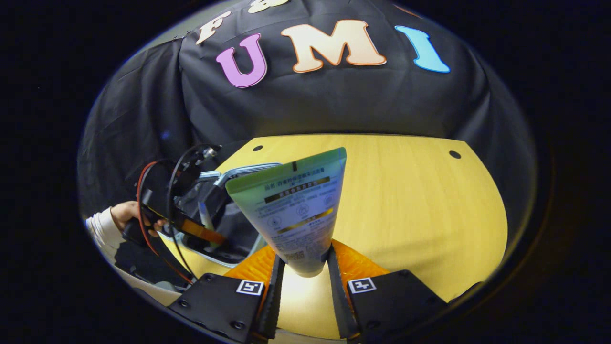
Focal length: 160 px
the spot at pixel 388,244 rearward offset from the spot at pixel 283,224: 17.4 cm
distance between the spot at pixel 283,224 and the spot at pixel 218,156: 107.5 cm
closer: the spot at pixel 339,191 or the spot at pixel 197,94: the spot at pixel 339,191
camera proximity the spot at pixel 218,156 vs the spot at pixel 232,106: the spot at pixel 232,106
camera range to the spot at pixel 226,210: 39.5 cm
